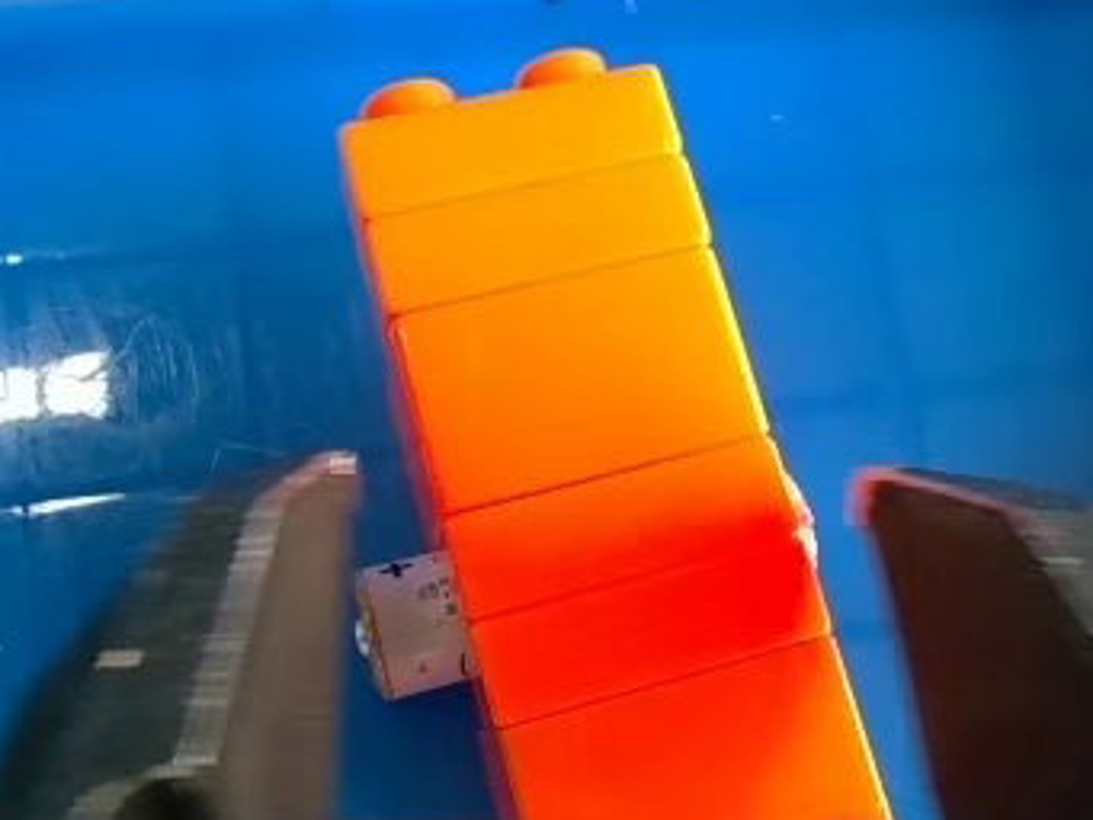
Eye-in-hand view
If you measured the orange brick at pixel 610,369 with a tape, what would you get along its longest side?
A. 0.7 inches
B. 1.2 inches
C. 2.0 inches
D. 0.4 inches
B. 1.2 inches

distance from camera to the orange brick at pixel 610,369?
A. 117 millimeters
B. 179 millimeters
A. 117 millimeters

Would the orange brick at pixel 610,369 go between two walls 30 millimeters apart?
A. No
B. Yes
B. Yes

